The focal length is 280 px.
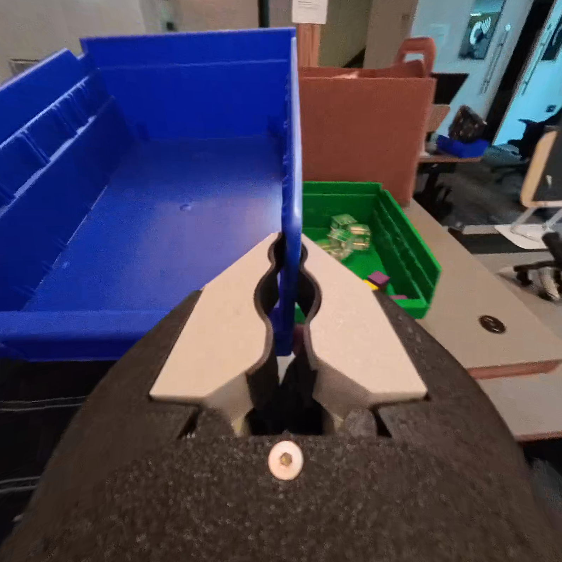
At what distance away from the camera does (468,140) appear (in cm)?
199.3

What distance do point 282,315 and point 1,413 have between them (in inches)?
12.44

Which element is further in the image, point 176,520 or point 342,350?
point 342,350

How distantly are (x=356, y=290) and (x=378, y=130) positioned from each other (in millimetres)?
557

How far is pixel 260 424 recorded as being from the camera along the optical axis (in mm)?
298

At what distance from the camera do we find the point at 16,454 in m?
0.28

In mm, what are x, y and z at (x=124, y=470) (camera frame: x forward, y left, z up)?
(52, 27, -32)

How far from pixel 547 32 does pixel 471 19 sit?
3.407ft

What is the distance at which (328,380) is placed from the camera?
6.9 cm

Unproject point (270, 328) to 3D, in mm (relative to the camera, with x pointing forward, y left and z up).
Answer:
(82, 3, -13)

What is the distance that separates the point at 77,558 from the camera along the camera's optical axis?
0.04 m

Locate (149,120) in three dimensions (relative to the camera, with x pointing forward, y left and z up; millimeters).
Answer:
(325, 152, 188)

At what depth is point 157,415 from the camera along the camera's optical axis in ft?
0.21

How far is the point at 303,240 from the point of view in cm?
12.2

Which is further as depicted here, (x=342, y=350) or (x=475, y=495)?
(x=342, y=350)

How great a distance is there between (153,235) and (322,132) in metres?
0.42

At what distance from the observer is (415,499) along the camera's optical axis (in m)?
0.05

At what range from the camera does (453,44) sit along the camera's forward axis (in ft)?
12.77

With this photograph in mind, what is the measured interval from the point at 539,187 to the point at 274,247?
118.9cm

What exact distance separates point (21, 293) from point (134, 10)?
16.756 ft
